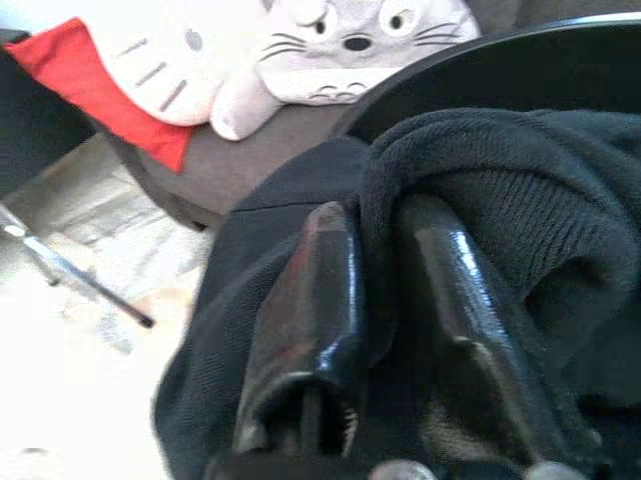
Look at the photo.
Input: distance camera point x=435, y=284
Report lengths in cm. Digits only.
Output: 6.3
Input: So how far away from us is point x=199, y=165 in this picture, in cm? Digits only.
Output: 76.7
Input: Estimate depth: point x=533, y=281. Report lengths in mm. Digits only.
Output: 81
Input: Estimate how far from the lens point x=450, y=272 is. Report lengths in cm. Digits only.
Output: 6.4
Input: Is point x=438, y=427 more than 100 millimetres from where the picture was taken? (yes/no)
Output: No
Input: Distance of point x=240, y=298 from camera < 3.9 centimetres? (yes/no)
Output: No
